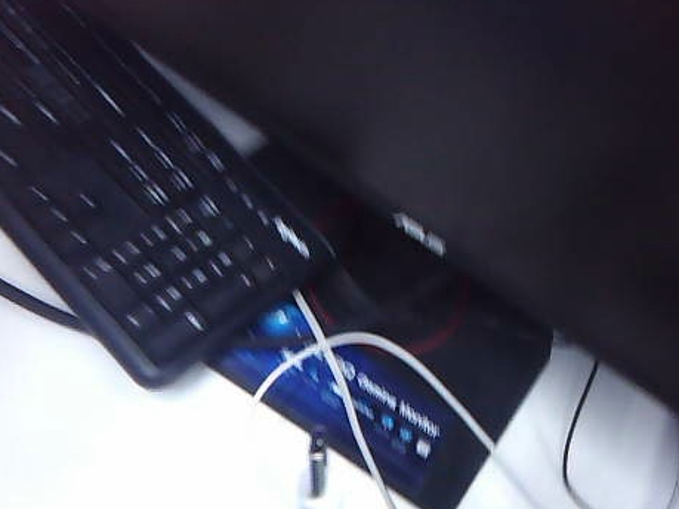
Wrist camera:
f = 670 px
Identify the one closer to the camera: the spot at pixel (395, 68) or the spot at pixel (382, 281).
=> The spot at pixel (395, 68)
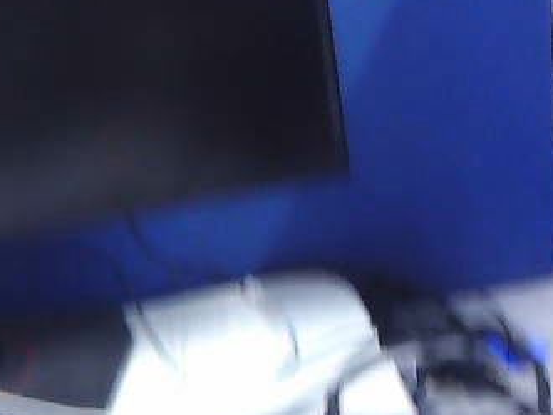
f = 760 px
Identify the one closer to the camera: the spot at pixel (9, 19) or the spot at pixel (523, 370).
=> The spot at pixel (9, 19)
